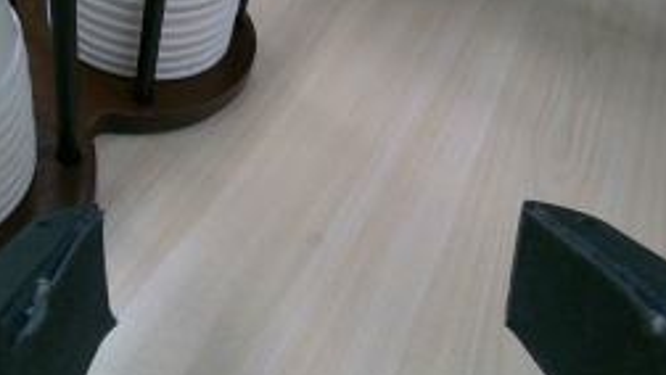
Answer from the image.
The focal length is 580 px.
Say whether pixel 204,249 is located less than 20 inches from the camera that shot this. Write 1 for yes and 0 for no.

1

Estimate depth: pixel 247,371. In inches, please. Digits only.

6.6

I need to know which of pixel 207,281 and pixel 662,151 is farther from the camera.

pixel 662,151

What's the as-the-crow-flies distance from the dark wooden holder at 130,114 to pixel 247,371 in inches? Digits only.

3.9

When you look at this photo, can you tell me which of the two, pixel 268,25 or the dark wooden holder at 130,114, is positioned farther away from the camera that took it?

pixel 268,25

